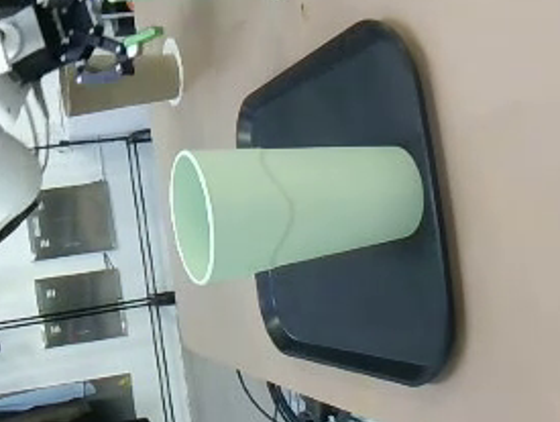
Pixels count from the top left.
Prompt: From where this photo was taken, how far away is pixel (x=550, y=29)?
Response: 14.9in

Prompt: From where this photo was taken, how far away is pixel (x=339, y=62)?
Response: 23.1in

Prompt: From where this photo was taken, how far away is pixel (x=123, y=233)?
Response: 161.9in

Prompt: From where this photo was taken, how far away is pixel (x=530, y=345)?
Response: 16.7in

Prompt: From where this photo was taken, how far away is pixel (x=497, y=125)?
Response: 16.9in

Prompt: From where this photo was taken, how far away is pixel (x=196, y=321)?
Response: 42.2in

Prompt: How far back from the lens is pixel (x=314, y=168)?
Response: 18.7in

